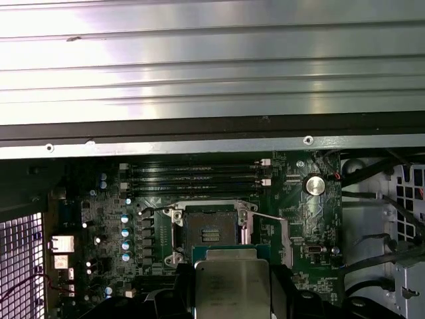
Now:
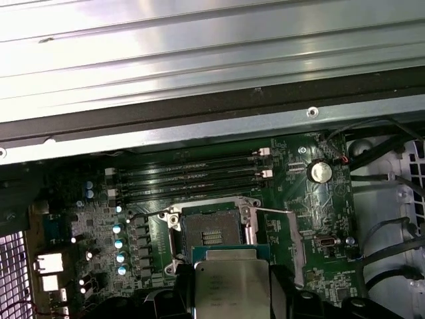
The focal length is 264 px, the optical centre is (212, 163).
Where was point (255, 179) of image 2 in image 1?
[254, 185]
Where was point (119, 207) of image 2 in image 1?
[128, 199]
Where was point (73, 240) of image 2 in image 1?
[84, 226]
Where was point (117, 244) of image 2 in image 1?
[124, 232]
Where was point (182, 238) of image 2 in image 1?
[184, 233]
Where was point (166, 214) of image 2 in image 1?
[171, 210]
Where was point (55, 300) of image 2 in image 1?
[63, 277]
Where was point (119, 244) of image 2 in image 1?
[126, 233]
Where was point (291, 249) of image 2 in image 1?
[281, 253]
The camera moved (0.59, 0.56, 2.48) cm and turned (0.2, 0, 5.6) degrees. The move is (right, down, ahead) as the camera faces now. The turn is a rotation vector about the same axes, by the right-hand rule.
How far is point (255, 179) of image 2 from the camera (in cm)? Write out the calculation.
Match in image 1: (254, 185)
Lens distortion: small
With the camera's turn undone = (254, 185) rotated by (-0.2, 0, -5.6) degrees = (256, 182)
Disparity in y = 182 - 179 = 3 px, too small to triangulate
Depth by eye: about 25.6 cm
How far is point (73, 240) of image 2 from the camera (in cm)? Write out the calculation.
Match in image 1: (84, 226)
Lens distortion: small
With the camera's turn undone = (84, 226) rotated by (-0.2, 0, -5.6) degrees = (91, 239)
Disparity in x = 91 - 73 = 18 px
Pixels from centre = 91 - 212 = -121 px
Depth = (focal length * move right - pixels from centre * move ahead) / disparity = (264 * 0.59 - (-121) * 2.48) / 18 = (155.76 - (-300.08)) / 18 = 455.84 / 18 = 25.3 cm
